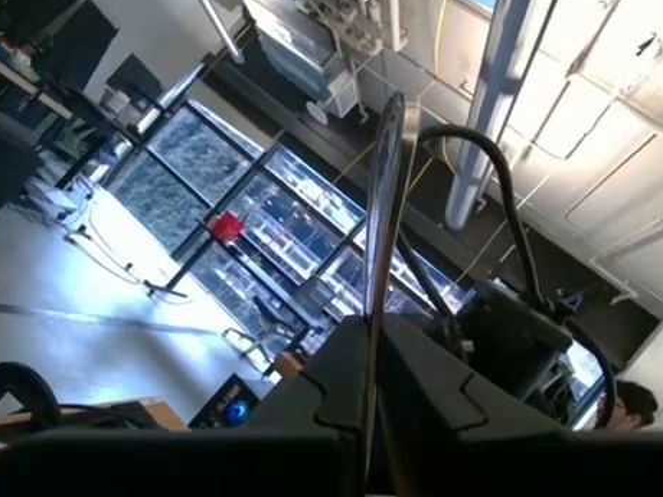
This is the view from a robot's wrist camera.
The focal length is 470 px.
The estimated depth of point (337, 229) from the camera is 4.82m.
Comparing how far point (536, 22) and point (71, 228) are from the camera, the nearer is point (536, 22).
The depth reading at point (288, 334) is 4.58m.
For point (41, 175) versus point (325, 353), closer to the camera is point (325, 353).
